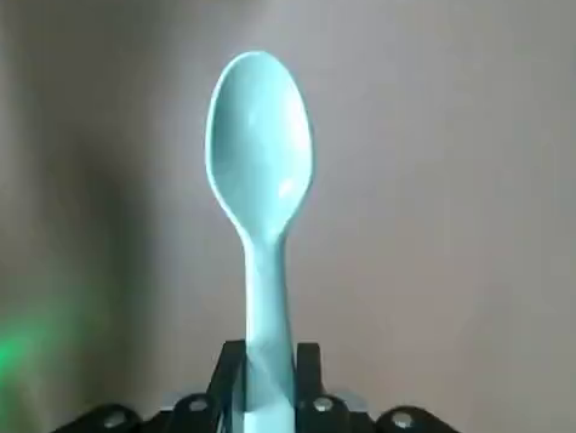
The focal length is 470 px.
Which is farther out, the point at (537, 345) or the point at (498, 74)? The point at (537, 345)
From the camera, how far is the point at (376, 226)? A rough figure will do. About 13 inches
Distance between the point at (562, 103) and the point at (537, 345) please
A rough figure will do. About 6 inches
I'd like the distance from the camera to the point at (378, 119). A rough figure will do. About 12 inches
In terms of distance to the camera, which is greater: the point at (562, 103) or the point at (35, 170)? The point at (35, 170)
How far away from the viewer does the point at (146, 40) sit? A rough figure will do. About 14 inches
